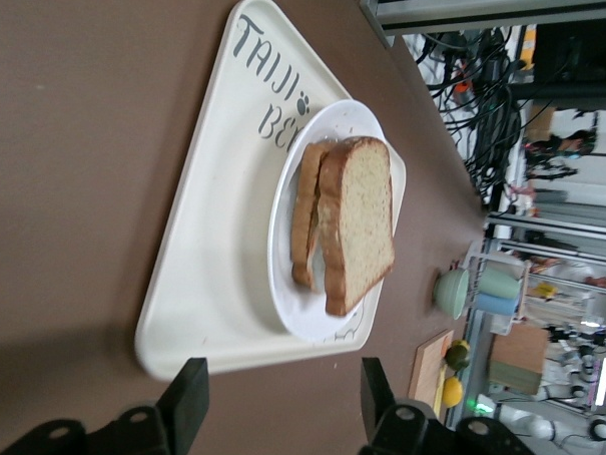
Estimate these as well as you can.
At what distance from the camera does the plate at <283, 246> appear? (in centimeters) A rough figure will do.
approx. 36 cm
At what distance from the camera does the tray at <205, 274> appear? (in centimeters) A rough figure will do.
approx. 28 cm
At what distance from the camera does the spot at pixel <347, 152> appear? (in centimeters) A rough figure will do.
approx. 31 cm
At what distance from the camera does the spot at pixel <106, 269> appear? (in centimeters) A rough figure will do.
approx. 22 cm
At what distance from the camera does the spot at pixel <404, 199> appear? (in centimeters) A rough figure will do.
approx. 64 cm
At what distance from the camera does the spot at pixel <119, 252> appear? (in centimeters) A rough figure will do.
approx. 23 cm
